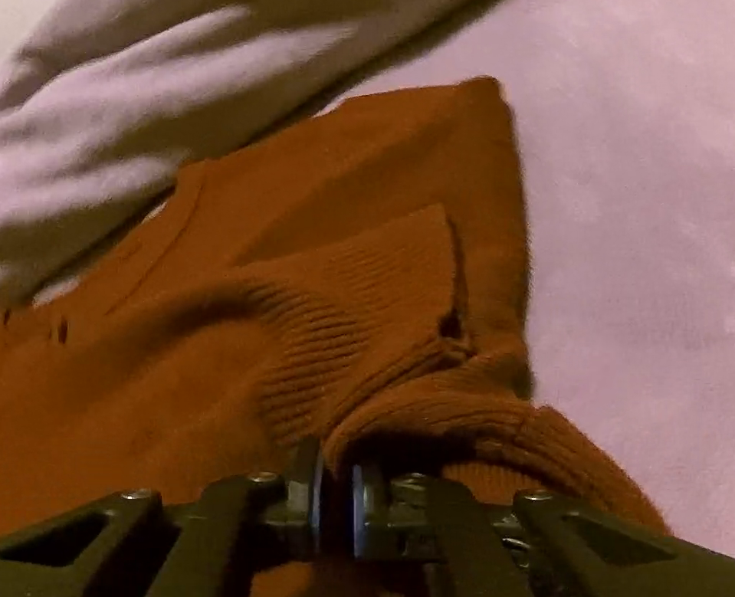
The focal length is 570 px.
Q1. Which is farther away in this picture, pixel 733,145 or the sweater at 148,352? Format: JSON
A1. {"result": "sweater at 148,352"}

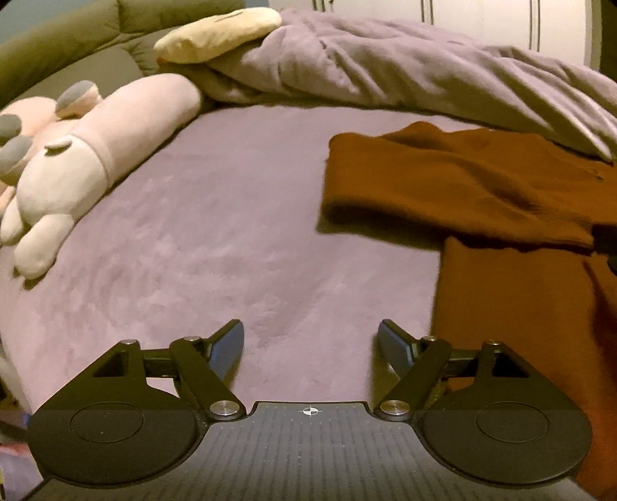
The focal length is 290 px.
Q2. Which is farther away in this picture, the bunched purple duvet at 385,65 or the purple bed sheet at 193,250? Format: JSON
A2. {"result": "bunched purple duvet"}

